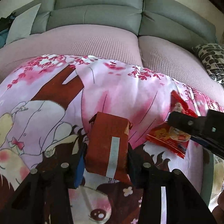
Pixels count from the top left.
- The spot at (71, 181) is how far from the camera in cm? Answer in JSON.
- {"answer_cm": 5.9}
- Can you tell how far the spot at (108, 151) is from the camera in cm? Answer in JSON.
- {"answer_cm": 9.4}
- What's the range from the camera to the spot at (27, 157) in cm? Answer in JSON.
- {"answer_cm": 9.7}
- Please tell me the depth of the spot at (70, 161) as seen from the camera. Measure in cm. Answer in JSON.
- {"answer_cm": 7.6}
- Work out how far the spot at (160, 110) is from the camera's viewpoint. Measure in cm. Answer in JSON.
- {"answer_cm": 17.4}
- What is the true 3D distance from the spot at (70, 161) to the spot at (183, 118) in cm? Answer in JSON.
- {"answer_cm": 12.0}
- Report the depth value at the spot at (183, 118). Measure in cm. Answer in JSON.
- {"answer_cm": 9.8}
